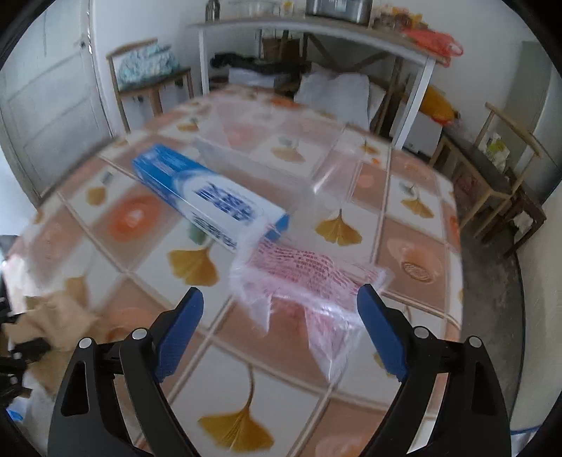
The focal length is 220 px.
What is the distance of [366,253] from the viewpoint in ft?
0.677

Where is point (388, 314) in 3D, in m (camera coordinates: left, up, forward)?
(-0.048, -0.036, 0.081)

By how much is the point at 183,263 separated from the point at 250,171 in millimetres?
147

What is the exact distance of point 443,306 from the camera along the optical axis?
0.170 meters

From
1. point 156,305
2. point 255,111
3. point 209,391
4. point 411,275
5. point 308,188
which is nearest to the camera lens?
point 209,391

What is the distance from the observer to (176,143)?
304mm

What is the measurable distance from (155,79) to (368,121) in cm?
135.5

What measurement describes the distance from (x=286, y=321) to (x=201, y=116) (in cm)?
40.8

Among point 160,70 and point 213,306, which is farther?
point 160,70

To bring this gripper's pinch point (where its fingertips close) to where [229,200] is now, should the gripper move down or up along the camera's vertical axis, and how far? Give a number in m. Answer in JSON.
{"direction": "up", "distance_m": 0.064}

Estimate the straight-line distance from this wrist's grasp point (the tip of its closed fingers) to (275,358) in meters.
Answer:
0.059

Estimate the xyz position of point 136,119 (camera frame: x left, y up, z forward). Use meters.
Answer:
(1.028, 0.812, 1.150)

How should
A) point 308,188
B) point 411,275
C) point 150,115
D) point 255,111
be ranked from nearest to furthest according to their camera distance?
point 411,275 < point 308,188 < point 255,111 < point 150,115

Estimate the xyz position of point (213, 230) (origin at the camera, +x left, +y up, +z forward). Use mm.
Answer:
(57, 1, 185)

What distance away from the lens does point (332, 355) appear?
0.471ft

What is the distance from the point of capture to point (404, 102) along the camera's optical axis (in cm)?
123.4

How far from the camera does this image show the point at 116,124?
115.3 cm

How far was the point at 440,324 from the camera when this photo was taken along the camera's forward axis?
15.8cm

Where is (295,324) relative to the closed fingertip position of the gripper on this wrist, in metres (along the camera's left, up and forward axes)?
(-0.013, -0.037, 0.030)

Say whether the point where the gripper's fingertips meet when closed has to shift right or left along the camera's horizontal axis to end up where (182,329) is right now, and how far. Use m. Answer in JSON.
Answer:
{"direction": "left", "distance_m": 0.043}

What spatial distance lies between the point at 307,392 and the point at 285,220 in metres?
0.140

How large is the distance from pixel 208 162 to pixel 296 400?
28.8 cm

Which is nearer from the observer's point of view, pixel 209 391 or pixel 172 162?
pixel 209 391

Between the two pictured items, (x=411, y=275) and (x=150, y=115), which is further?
(x=150, y=115)

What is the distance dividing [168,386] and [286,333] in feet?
0.341

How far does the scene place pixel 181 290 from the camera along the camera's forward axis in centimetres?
16.7

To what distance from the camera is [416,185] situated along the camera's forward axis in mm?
288
